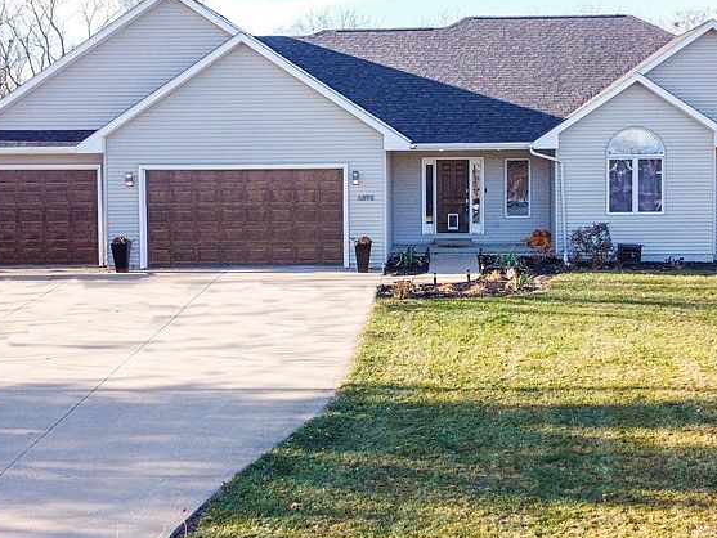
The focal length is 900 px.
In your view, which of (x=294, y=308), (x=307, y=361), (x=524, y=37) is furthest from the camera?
(x=524, y=37)

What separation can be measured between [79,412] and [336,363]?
9.82 feet

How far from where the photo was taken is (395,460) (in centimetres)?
699

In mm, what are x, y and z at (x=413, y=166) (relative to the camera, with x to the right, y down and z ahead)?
(1352, -2492, 21703)

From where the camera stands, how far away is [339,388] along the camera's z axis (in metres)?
9.39

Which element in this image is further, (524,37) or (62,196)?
(524,37)

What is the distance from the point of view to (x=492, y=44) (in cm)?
2431

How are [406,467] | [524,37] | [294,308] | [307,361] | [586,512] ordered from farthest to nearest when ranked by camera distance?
1. [524,37]
2. [294,308]
3. [307,361]
4. [406,467]
5. [586,512]

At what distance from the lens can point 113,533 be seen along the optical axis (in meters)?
5.85

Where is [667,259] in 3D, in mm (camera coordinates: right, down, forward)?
(6760, -206, 19138)

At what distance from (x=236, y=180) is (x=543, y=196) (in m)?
7.27

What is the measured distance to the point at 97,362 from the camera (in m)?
11.1

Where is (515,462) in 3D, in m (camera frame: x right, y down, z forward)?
(1.19, 1.46, 6.76)

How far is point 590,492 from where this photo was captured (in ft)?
20.0

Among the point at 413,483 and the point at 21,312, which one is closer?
the point at 413,483

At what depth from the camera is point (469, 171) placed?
21650 millimetres

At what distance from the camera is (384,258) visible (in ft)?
62.4

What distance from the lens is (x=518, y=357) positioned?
10411mm

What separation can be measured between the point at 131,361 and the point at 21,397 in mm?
1735

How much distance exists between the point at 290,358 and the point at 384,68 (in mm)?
14069

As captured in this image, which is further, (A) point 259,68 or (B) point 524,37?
(B) point 524,37

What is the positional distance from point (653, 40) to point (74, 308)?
16.5 metres

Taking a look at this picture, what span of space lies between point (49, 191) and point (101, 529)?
612 inches
